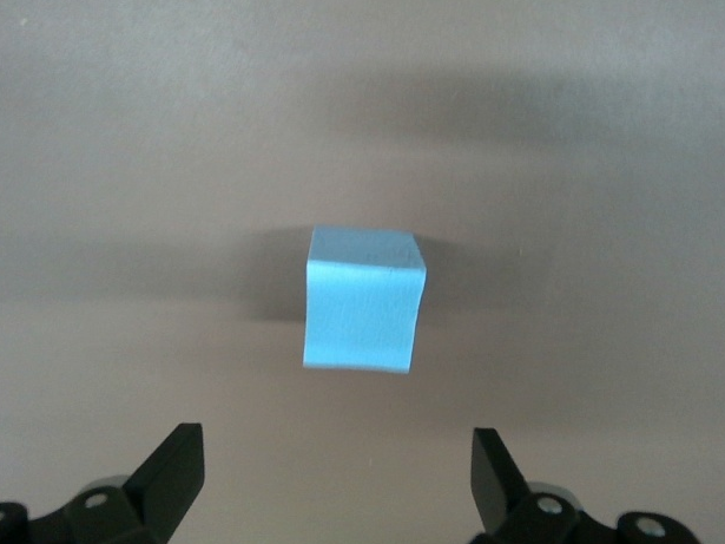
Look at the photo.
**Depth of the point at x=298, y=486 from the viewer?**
about 352 millimetres

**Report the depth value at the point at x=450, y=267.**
about 284 millimetres

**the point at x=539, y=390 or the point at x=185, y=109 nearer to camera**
the point at x=185, y=109

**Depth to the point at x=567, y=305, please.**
about 297 millimetres

